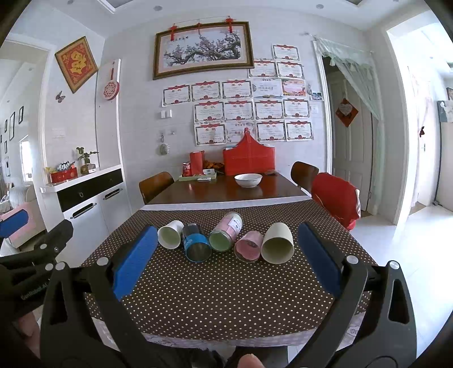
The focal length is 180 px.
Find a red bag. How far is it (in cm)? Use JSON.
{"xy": [249, 158], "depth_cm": 128.0}
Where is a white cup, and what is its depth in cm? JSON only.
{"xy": [170, 234], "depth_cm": 43.7}
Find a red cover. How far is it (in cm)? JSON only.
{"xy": [337, 195], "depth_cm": 63.6}
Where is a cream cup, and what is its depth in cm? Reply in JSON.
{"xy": [278, 243], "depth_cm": 37.9}
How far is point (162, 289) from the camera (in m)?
0.30
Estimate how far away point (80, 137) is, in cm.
115.2
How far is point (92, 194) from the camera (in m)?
1.04
